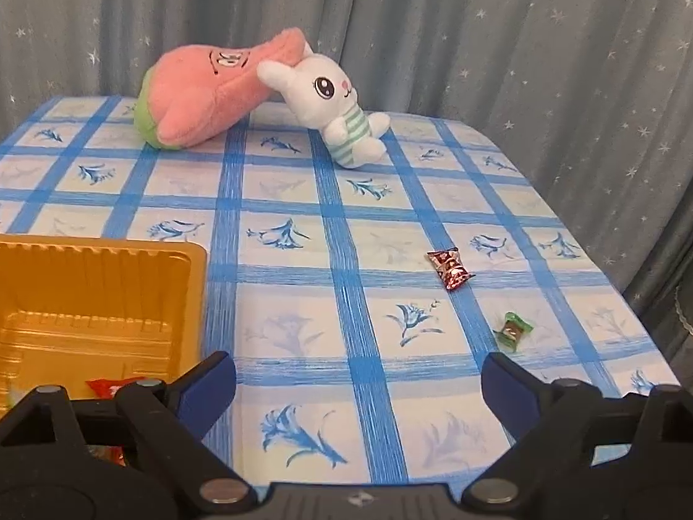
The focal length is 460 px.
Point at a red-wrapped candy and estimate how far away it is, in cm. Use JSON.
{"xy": [450, 270], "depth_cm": 46.9}
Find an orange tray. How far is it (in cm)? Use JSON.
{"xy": [81, 251], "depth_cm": 31.8}
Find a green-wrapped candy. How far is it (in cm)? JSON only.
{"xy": [512, 330], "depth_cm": 41.5}
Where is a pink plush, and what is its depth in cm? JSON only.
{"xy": [211, 97], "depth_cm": 52.5}
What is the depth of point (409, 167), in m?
0.656
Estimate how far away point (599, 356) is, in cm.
42.1
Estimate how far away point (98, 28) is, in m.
0.642
